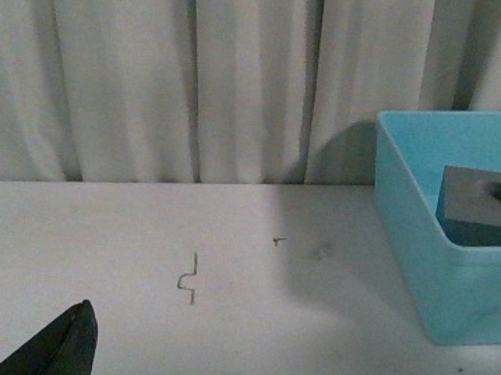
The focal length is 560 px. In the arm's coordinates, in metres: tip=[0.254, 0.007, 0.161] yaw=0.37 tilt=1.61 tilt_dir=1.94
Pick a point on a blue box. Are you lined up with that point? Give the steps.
Blue box: pixel (476, 294)
Spot straight below the gripper: below the picture
Error right in the picture ~ 0.154 m
Error up in the picture ~ 0.237 m
Picture right, in the arm's axes = (cos(yaw), sin(yaw)) = (cos(0.37), sin(0.37)) = (0.932, 0.362)
Picture up, in the arm's axes = (-sin(yaw), cos(yaw)) = (-0.362, 0.932)
Move = error right * picture right + error up * picture up = 0.154 * (0.932, 0.362) + 0.237 * (-0.362, 0.932) = (0.058, 0.277) m
Target = tip + move = (0.254, 0.007) + (0.058, 0.277) = (0.312, 0.284) m
Distance to move = sqrt(0.058**2 + 0.277**2) = 0.283 m
Lined up (within 0.02 m)? 0.283 >= 0.02, so no
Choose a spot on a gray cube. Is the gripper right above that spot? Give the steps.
Gray cube: pixel (489, 208)
Spot straight below the gripper: below the picture
Error right in the picture ~ 0.186 m
Error up in the picture ~ 0.316 m
Picture right, in the arm's axes = (cos(yaw), sin(yaw)) = (cos(0.37), sin(0.37)) = (0.932, 0.362)
Picture up, in the arm's axes = (-sin(yaw), cos(yaw)) = (-0.362, 0.932)
Move = error right * picture right + error up * picture up = 0.186 * (0.932, 0.362) + 0.316 * (-0.362, 0.932) = (0.059, 0.362) m
Target = tip + move = (0.254, 0.007) + (0.059, 0.362) = (0.313, 0.369) m
Distance to move = sqrt(0.059**2 + 0.362**2) = 0.367 m
Lined up (within 0.02 m)? 0.367 >= 0.02, so no
